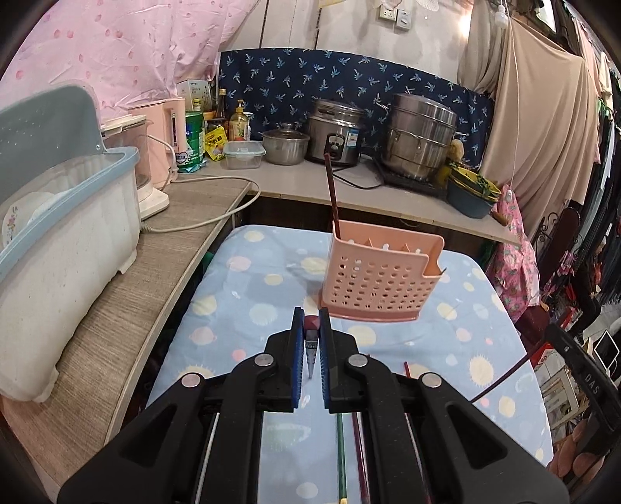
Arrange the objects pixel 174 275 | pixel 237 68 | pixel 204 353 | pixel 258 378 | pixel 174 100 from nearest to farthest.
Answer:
pixel 258 378 → pixel 204 353 → pixel 174 275 → pixel 174 100 → pixel 237 68

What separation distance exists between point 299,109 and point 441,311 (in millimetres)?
1079

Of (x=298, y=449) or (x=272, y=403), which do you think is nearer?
(x=272, y=403)

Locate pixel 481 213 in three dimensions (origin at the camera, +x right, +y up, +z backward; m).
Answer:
(0.674, 0.150, -0.763)

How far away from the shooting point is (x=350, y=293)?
1.173 feet

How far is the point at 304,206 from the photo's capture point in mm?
809

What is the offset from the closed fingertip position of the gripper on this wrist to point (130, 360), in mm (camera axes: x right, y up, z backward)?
(-215, -96, -70)

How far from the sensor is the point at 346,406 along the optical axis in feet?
0.20

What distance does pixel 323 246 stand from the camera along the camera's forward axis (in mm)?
543

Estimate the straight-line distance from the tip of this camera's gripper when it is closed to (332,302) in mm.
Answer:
252

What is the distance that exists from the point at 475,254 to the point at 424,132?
58.1 centimetres

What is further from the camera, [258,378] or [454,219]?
[454,219]

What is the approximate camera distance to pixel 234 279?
423mm

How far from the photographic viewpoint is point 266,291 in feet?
1.35

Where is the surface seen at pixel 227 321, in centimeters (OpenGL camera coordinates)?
(-13.3, -11.0, -34.9)

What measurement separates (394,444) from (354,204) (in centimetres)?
66.6

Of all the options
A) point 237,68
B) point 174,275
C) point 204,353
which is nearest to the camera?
point 204,353

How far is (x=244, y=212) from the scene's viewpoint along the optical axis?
2.728 feet

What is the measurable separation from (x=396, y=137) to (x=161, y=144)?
2.570 feet

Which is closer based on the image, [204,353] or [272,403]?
[272,403]

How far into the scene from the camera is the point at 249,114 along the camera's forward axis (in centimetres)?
101.9

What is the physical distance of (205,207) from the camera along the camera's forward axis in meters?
0.49

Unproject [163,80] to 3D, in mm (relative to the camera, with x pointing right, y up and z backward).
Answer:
(-526, 609, -563)

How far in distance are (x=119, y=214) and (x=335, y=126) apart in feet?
2.60

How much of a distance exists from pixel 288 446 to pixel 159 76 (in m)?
1.00

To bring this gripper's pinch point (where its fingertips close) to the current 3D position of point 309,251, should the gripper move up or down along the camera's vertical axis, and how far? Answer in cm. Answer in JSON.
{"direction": "up", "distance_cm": 3.5}

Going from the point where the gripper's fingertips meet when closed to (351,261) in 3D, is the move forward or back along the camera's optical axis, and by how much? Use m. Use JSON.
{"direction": "forward", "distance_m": 0.192}
